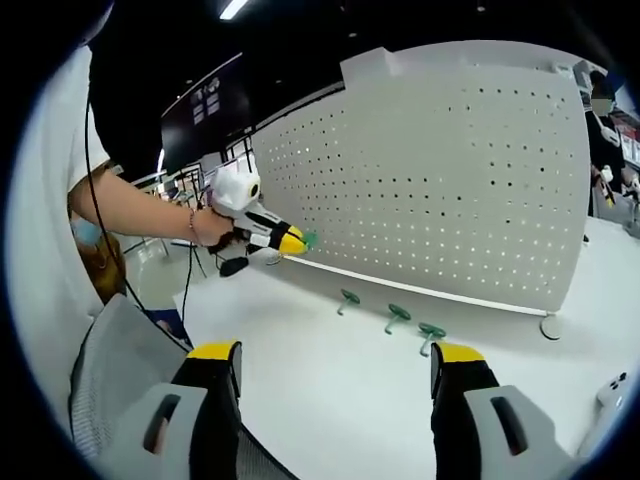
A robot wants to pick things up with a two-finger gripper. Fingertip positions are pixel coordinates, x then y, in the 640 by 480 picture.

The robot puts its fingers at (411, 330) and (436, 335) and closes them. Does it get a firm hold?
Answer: No

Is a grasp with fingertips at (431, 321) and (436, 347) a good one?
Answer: Yes

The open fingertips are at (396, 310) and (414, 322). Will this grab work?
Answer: No

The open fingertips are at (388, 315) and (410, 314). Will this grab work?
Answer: No

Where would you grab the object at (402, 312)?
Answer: [[392, 322], [407, 307]]

